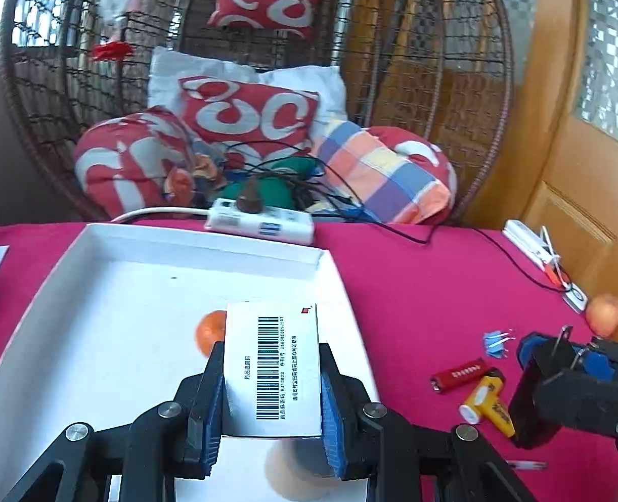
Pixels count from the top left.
Prompt: Looking at this photo, what's the depth of the spot at pixel (x=148, y=151)? Round it. Say it as you would aloud.
Response: thirty-eight centimetres

Prompt: is the spot at pixel (x=234, y=386) further away than 4 centimetres from cam
True or false?
Response: true

Prompt: What's the camera's distance to the spot at pixel (x=448, y=400)? Round it. Say it as you would aloud.
Response: twenty-five centimetres

Prompt: Which of these is closer to the viewer: the spot at pixel (x=137, y=367) or the spot at pixel (x=391, y=92)?
Response: the spot at pixel (x=137, y=367)

